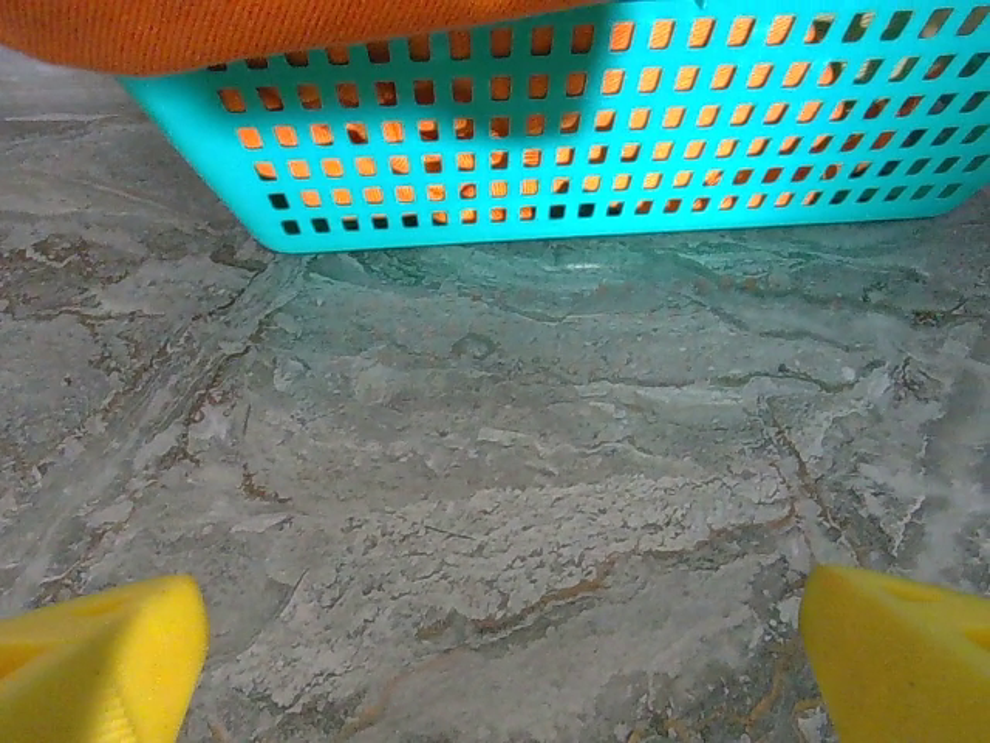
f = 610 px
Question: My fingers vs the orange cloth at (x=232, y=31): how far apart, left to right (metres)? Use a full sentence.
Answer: Seen from the wrist camera, the orange cloth at (x=232, y=31) is offset from the fingertips by 0.051m to the left.

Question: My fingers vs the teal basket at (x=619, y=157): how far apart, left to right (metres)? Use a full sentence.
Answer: Seen from the wrist camera, the teal basket at (x=619, y=157) is offset from the fingertips by 0.039m to the right.

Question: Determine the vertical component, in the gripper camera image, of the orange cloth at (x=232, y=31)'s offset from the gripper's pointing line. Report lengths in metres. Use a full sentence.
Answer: In gripper coordinates, the vertical delta from the gripper's pointing axis to the orange cloth at (x=232, y=31) is 0.082m up.

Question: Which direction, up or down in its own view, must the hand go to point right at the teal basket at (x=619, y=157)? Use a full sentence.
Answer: From the wrist cam's viewpoint, getting the tool on the teal basket at (x=619, y=157) means going up.

